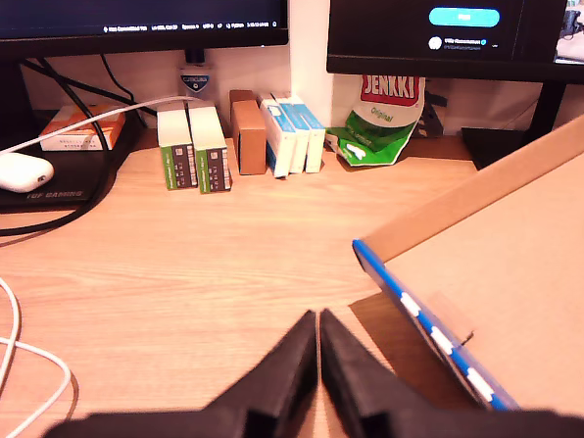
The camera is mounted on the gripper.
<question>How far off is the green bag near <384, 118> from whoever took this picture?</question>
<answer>58.0 cm</answer>
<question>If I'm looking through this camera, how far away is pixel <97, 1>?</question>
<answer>45.3 cm</answer>
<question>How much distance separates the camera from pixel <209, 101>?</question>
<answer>59.8 cm</answer>
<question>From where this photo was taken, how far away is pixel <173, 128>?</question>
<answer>48.8 cm</answer>
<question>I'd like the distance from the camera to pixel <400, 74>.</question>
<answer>47.1 cm</answer>
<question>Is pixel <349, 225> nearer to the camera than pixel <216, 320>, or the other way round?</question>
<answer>pixel <216, 320></answer>
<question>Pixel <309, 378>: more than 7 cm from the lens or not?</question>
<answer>yes</answer>
